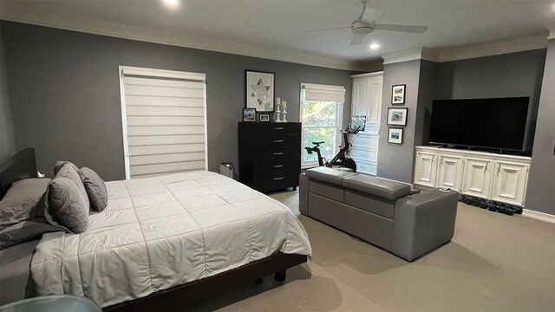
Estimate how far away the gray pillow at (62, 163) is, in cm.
242.6
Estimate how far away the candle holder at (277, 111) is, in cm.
537.1
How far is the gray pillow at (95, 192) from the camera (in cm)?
224.8
